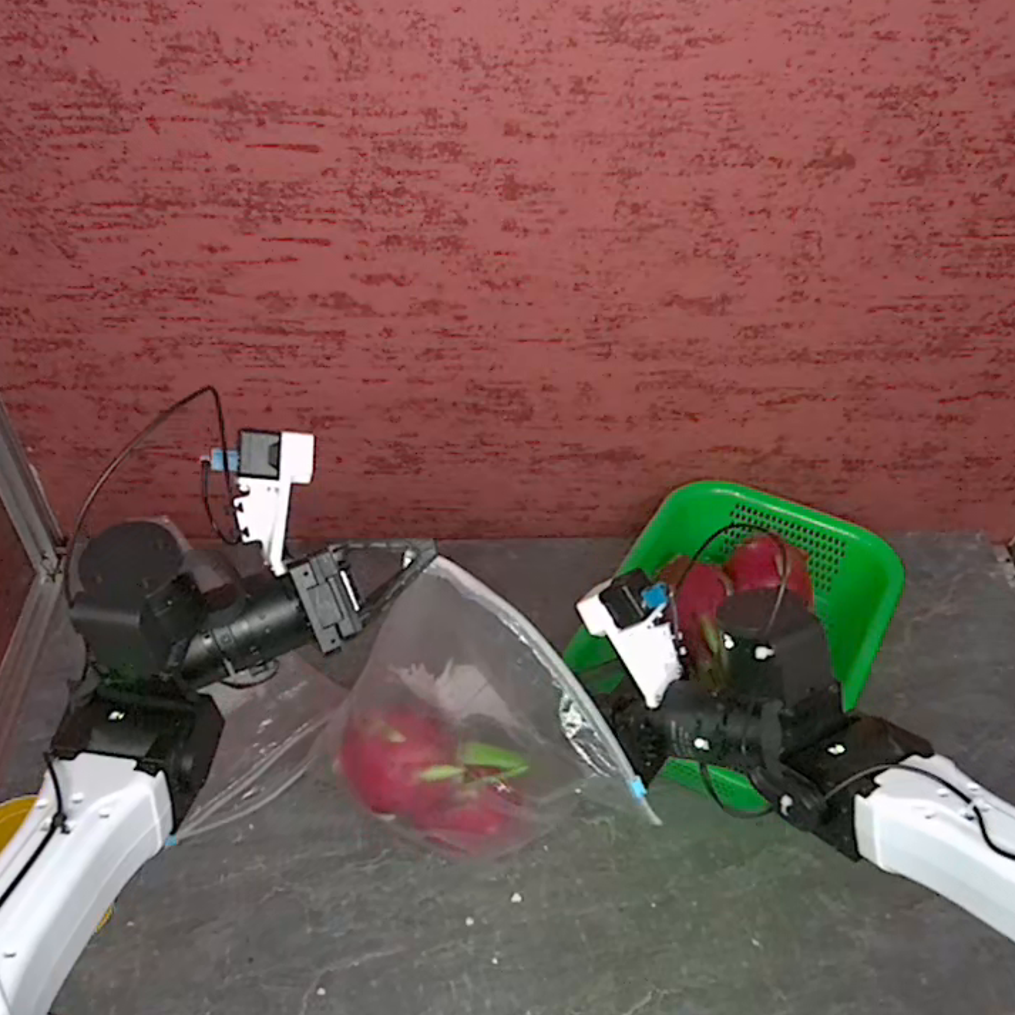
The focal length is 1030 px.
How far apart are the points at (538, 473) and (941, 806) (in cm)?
69.3
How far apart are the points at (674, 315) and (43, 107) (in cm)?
59.0
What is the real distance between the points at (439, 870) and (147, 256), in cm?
64.4
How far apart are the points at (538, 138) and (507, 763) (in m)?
0.532
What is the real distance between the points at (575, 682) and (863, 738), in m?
0.194
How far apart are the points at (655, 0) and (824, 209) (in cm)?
24.5
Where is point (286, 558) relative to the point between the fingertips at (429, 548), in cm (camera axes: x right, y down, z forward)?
-8.6, 1.1, -5.6
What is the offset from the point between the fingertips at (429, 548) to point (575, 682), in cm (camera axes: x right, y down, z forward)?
10.2, 9.2, 2.4
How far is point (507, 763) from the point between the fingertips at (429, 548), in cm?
20.8
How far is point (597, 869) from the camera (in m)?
0.975
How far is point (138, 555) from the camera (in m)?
0.580
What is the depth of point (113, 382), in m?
1.089
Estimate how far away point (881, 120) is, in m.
0.878
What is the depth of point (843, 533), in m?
1.140
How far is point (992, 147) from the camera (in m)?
0.896
